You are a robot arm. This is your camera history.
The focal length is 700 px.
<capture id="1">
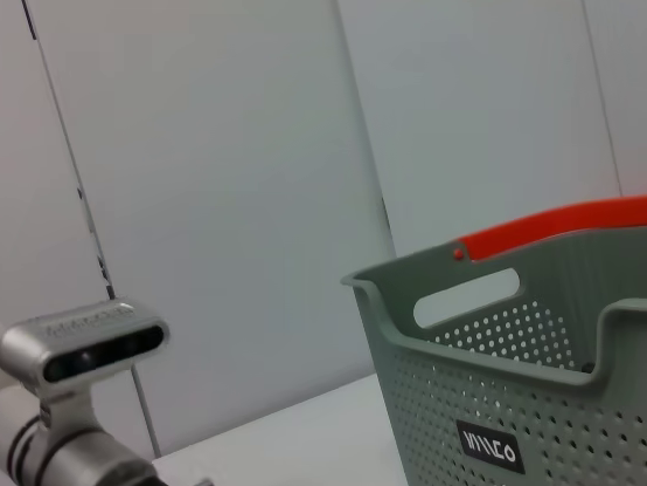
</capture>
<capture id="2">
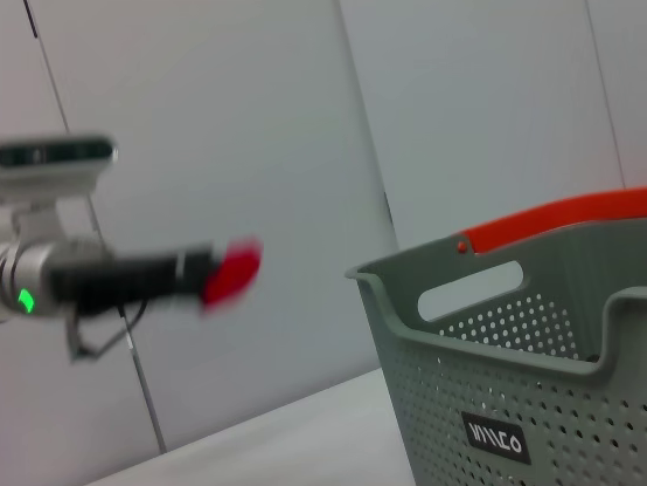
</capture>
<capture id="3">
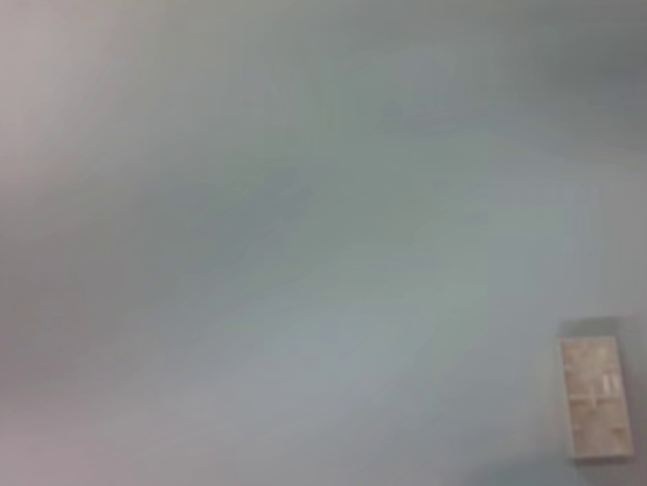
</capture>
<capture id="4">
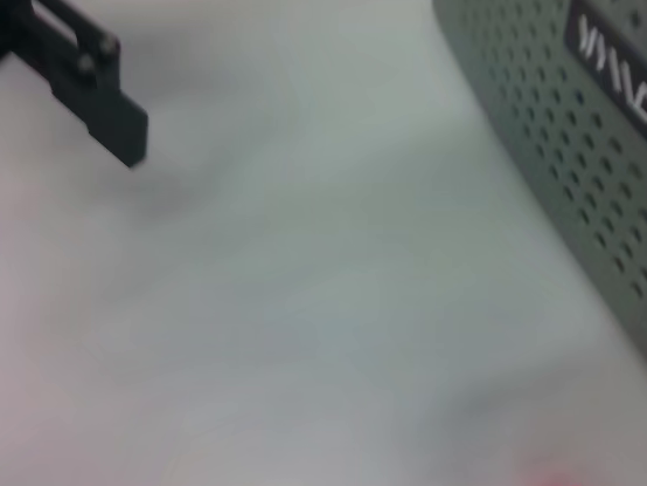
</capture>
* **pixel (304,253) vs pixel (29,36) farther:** pixel (304,253)
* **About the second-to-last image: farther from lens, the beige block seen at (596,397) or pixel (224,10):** pixel (224,10)
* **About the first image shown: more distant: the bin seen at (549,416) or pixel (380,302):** pixel (380,302)
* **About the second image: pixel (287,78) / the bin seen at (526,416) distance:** 25.5 inches
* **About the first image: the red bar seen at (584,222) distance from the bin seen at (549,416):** 12.2 inches
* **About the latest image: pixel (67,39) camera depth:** 9.2 inches
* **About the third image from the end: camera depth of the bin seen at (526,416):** 14.4 inches
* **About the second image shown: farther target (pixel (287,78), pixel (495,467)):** pixel (287,78)
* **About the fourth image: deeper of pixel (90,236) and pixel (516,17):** pixel (90,236)
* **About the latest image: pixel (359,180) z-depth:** 12.3 inches
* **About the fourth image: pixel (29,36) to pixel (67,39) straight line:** 0.5 inches
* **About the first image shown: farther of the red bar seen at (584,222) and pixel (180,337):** pixel (180,337)
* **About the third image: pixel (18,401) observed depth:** 8.9 inches
